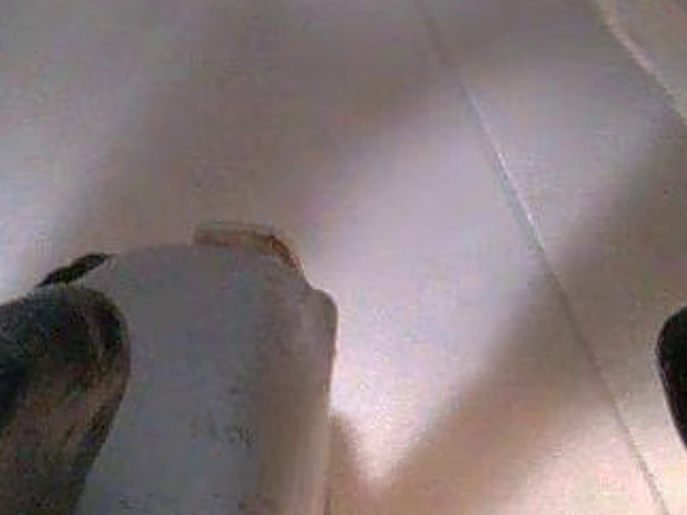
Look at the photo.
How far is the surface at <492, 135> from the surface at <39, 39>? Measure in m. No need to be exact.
Measured point to point, the surface at <492, 135> and the surface at <39, 39> are 0.33m apart.
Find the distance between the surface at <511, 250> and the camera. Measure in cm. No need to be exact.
From the lens, the surface at <511, 250> is about 62cm away.
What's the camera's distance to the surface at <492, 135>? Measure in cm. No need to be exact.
The surface at <492, 135> has a depth from the camera of 63cm.
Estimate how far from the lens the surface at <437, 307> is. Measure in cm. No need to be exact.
The depth of the surface at <437, 307> is 62cm.
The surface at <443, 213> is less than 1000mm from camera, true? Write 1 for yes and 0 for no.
1
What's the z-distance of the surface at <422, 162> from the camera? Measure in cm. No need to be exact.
Looking through the camera, the surface at <422, 162> is about 63cm away.
